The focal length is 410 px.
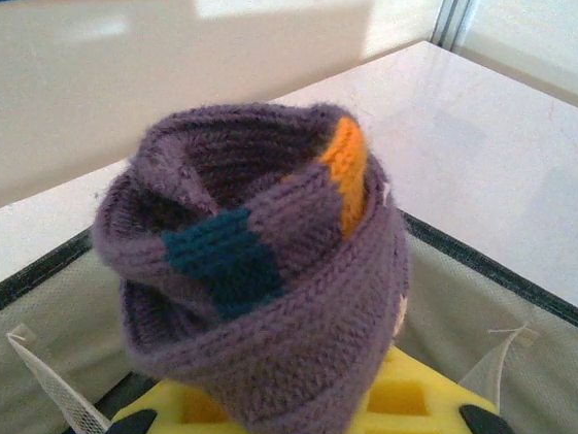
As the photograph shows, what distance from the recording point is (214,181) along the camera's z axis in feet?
0.238

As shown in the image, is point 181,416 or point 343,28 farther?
point 343,28

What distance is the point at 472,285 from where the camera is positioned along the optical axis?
6.59 inches

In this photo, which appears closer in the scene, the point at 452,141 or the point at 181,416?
the point at 181,416

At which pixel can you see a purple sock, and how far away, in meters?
[248, 276], 0.050 meters

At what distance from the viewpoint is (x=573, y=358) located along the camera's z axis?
0.507ft

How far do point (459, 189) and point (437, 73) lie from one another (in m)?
0.231

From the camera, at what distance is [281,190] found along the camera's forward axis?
0.160ft

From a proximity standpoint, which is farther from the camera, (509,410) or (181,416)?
(509,410)

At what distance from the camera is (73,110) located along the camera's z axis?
30.3 cm

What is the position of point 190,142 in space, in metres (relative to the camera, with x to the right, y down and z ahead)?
(-0.017, -0.013, 0.069)

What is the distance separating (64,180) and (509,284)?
1.051 feet

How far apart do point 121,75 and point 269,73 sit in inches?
6.27

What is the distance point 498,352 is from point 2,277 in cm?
27.7

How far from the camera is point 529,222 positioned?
33.1cm

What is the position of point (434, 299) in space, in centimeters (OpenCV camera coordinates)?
(6.7, 3.8, 18.5)

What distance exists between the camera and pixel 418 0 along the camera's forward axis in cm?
54.2

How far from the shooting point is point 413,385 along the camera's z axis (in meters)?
0.070
